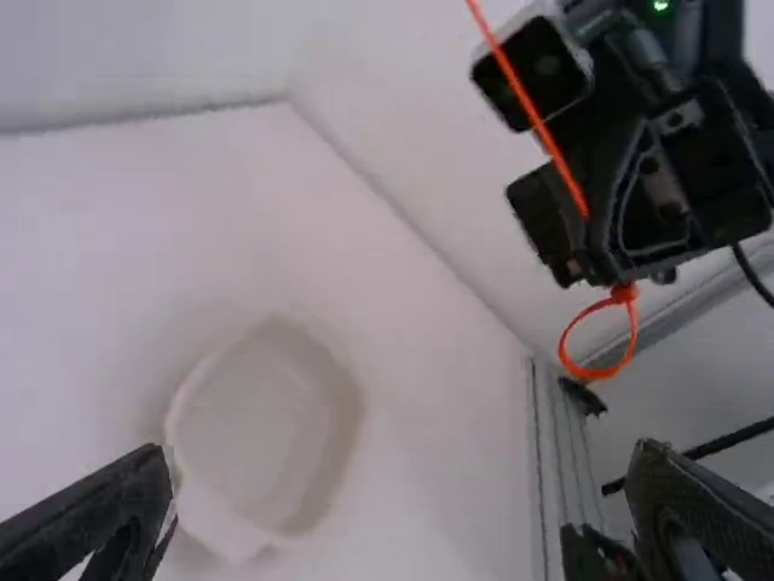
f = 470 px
* **lateral gap to the white bowl at x=267, y=436:** left: 0.107 m
* **depth of the white bowl at x=267, y=436:** 0.386 m
